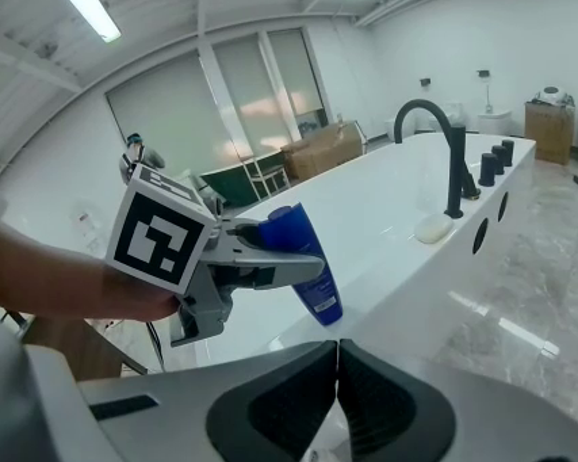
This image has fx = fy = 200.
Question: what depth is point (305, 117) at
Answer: About 143.6 inches

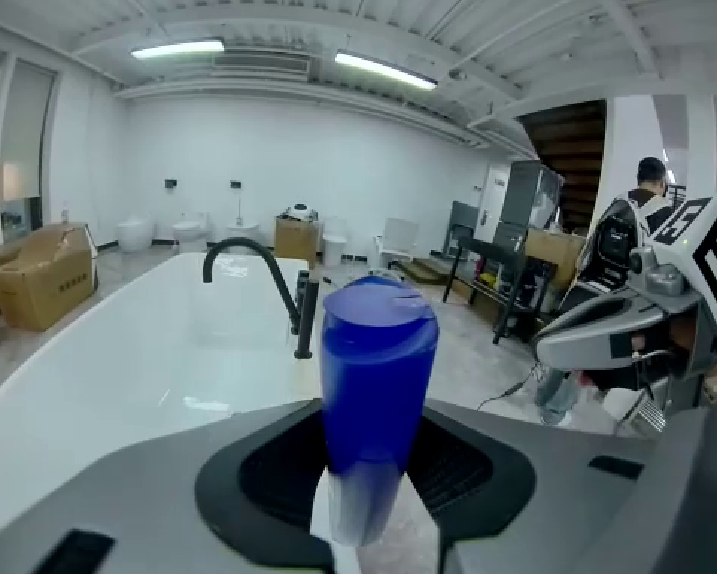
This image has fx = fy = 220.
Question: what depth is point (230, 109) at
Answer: About 103.9 inches

